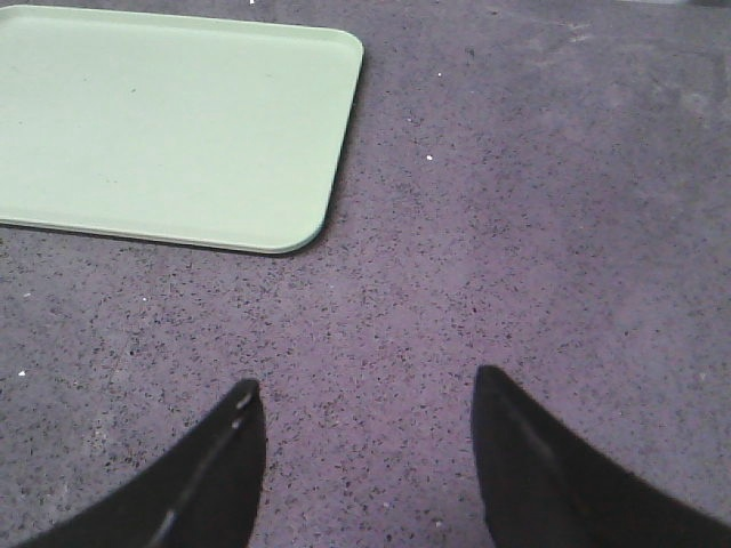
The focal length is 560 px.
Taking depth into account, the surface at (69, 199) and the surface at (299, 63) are 23 centimeters apart.
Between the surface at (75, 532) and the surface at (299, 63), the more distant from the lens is the surface at (299, 63).
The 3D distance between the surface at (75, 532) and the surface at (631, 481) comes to 7 centimeters.
